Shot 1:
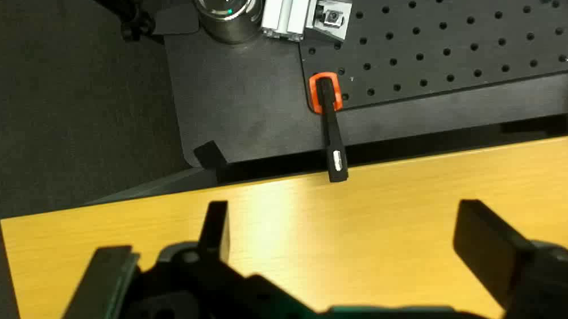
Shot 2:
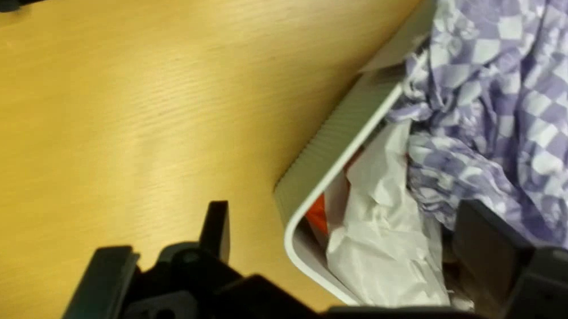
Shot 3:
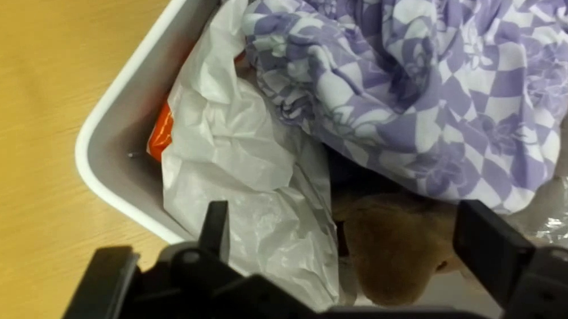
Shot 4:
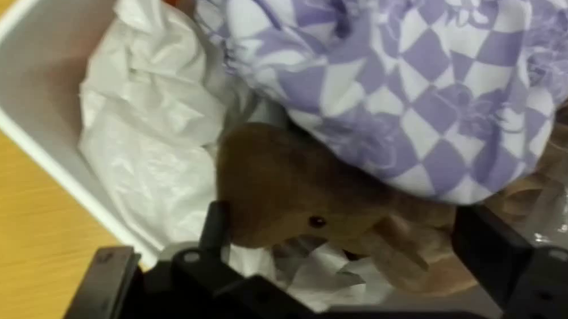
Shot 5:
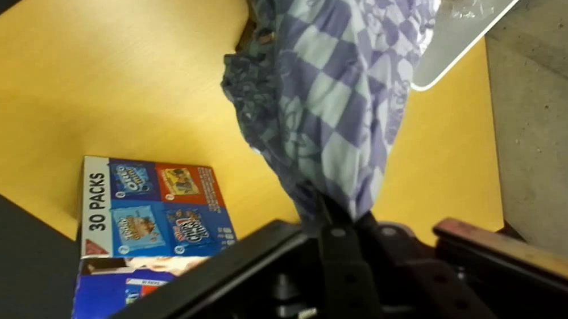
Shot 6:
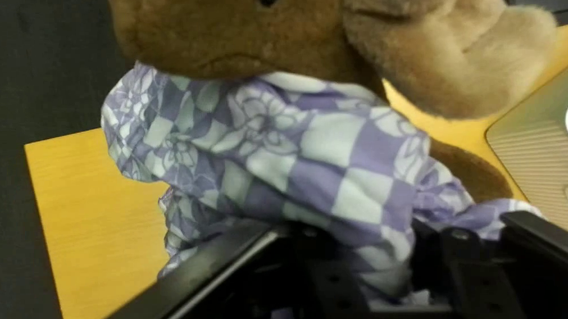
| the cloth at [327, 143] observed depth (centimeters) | 12 |
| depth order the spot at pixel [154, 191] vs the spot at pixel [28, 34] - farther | spot at pixel [28, 34] |
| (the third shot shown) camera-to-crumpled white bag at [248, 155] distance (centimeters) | 22 |
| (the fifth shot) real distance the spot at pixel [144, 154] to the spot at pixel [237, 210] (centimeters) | 25 |
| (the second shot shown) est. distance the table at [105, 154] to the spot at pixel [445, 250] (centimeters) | 32 |
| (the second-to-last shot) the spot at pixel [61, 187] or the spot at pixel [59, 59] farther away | spot at pixel [61, 187] |
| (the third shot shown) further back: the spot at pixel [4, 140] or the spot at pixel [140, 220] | spot at pixel [4, 140] |
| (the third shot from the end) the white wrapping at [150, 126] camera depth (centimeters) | 19 |
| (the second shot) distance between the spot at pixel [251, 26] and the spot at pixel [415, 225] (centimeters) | 25 |
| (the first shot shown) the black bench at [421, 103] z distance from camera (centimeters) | 43 |
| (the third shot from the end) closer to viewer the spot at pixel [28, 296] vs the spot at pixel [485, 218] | spot at pixel [485, 218] |
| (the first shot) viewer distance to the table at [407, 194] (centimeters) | 44 |
